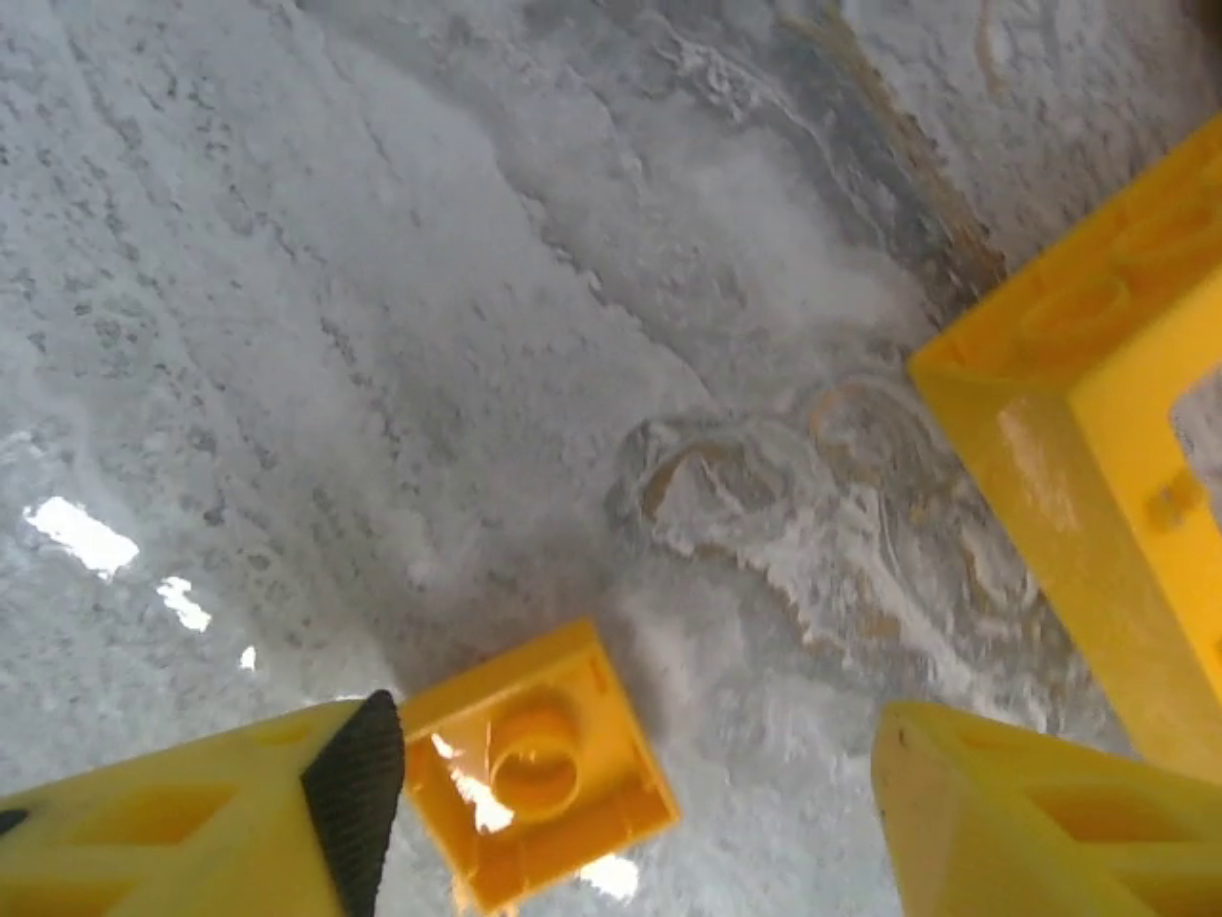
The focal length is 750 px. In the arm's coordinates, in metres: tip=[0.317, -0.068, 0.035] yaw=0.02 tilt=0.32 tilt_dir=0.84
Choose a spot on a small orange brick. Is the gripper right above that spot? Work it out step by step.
Small orange brick: at (535, 774)
Spot straight below the gripper: (614, 701)
Error right in the image ≈ -0.011 m
Error up in the image ≈ -0.011 m
Image right, in the arm's axes = (cos(yaw), sin(yaw)) = (cos(0.02), sin(0.02)) = (1.000, 0.020)
Image up, in the arm's axes = (-sin(yaw), cos(yaw)) = (-0.020, 1.000)
Move = error right × image right + error up × image up = -0.011 × (1.000, 0.020) + (-0.011) × (-0.020, 1.000) = (-0.011, -0.011) m
Target = tip + move = (0.317, -0.068) + (-0.011, -0.011) = (0.306, -0.079) m
Length of the move = √((-0.011)² + (-0.011)²) = 0.016 m
Lined up (within 0.02 m)? 0.016 < 0.02, so yes
